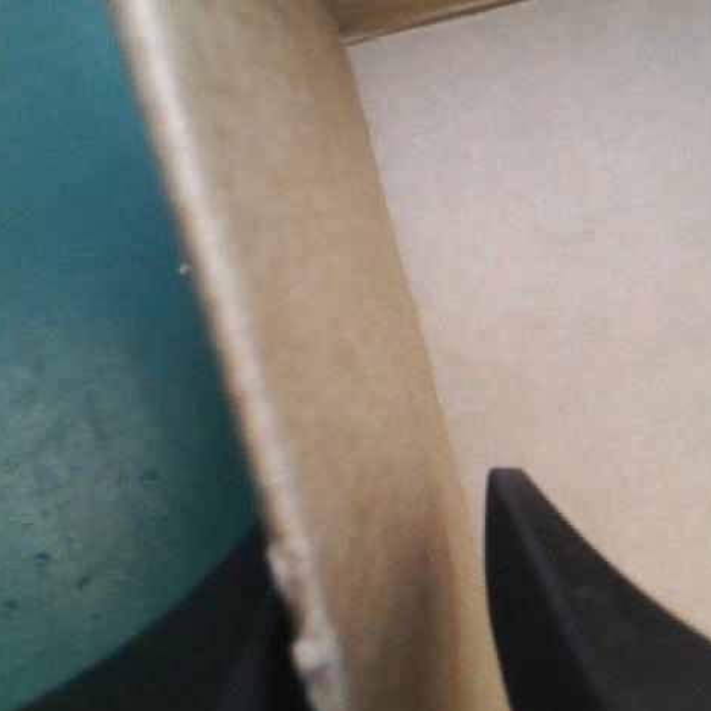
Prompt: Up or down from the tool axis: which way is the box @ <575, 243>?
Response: up

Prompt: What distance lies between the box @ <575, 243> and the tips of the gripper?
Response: 7.7 centimeters

